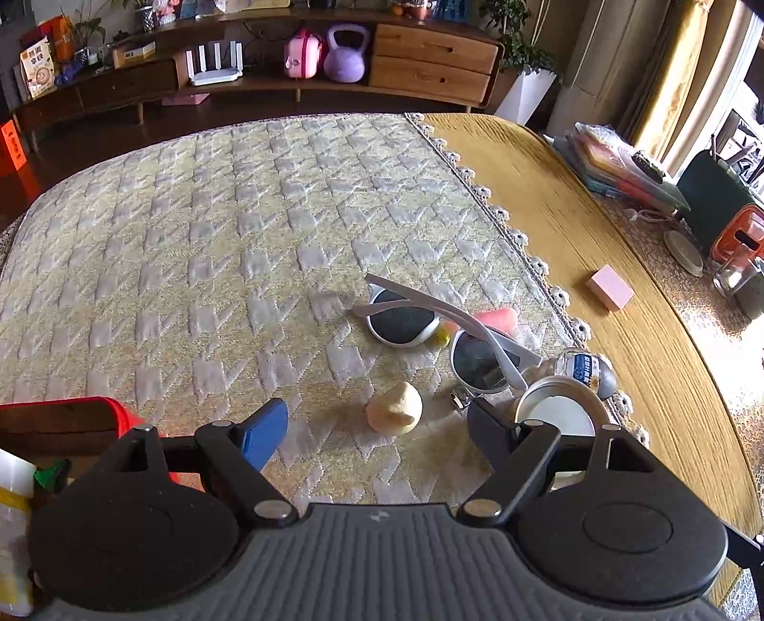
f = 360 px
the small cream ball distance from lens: 17.9 cm
